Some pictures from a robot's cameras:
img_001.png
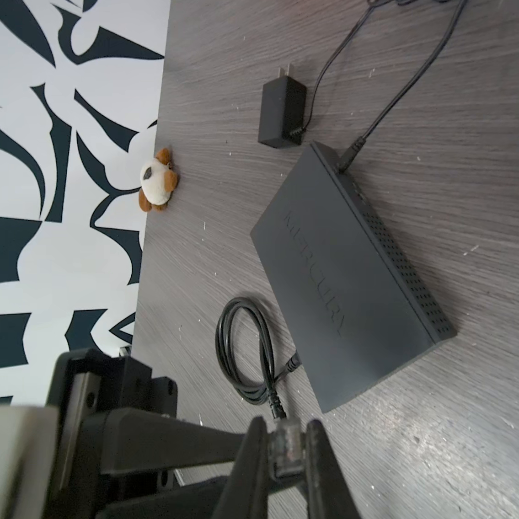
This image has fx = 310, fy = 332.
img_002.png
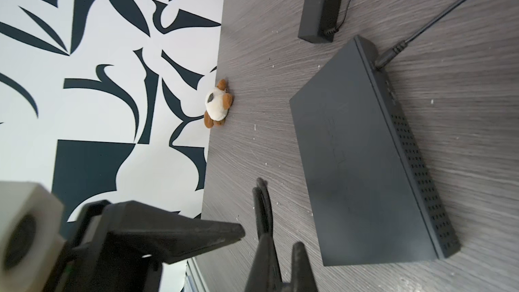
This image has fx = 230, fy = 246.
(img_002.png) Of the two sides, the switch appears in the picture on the right.
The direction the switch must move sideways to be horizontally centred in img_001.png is left.
